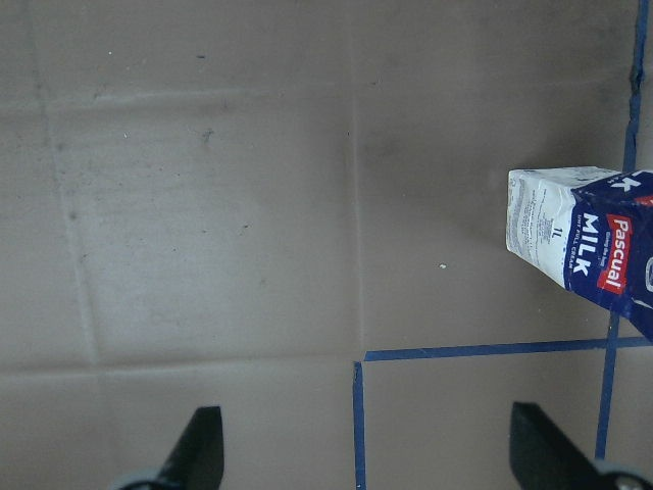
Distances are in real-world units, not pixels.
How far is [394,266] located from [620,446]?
296 mm

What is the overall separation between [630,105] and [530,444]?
36.4 centimetres

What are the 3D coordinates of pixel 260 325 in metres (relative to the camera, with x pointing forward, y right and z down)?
(0.429, -0.066, 0.076)

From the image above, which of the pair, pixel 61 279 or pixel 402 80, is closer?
pixel 402 80

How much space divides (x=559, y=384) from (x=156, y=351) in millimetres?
379

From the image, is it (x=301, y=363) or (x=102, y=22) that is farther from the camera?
(x=301, y=363)

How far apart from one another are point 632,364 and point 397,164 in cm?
29.5

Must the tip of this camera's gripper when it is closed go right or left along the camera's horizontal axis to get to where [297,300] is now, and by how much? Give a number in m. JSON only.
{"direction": "left", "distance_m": 0.043}

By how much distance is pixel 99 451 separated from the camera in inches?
17.98

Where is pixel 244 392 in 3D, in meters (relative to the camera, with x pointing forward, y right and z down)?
(0.445, -0.083, 0.142)

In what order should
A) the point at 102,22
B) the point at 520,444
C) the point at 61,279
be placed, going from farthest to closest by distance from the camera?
the point at 61,279 → the point at 102,22 → the point at 520,444

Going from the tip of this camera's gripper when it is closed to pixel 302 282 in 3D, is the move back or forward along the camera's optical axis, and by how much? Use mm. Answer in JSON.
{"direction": "forward", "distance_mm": 261}

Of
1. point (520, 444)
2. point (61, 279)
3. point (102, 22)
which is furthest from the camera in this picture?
point (61, 279)

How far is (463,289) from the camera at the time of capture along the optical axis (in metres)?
0.424

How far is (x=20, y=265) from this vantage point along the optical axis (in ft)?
1.354

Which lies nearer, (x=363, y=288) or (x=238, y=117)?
(x=238, y=117)

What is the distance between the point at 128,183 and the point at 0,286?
0.500ft

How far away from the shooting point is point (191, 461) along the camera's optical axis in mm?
114

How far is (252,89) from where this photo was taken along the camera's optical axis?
1.256ft

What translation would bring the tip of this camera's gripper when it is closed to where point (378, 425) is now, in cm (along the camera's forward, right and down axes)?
(29.5, 3.3, 11.7)

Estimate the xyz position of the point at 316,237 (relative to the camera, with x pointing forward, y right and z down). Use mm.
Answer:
(412, -14, -4)

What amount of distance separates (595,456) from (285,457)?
1.010 feet

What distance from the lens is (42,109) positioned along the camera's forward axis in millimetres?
383

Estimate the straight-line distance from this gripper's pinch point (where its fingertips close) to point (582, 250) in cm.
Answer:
20.5

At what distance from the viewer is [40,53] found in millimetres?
374

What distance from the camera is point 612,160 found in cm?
40.0

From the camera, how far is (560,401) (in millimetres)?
451
